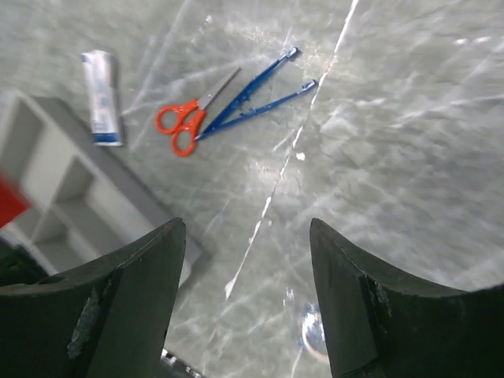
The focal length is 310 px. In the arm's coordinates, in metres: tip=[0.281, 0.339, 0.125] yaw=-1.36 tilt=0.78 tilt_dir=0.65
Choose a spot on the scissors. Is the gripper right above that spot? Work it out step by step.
Scissors: pixel (183, 110)
Where the gripper would land: (302, 189)
Gap right in the image ~ -0.102 m
Gap up in the image ~ 0.062 m
Image right, in the arm's axes = (cos(yaw), sin(yaw)) = (cos(-1.36), sin(-1.36)) = (0.209, -0.978)
Image up, in the arm's axes = (-sin(yaw), cos(yaw)) = (0.978, 0.209)
Move = gap right * image right + gap up * image up = -0.102 * (0.209, -0.978) + 0.062 * (0.978, 0.209) = (0.039, 0.113) m
Target = tip + move = (0.281, 0.339) + (0.039, 0.113) = (0.320, 0.452) m
Distance to move = sqrt(0.039**2 + 0.113**2) = 0.120 m
Lined up (within 0.02 m)? 0.120 >= 0.02, so no
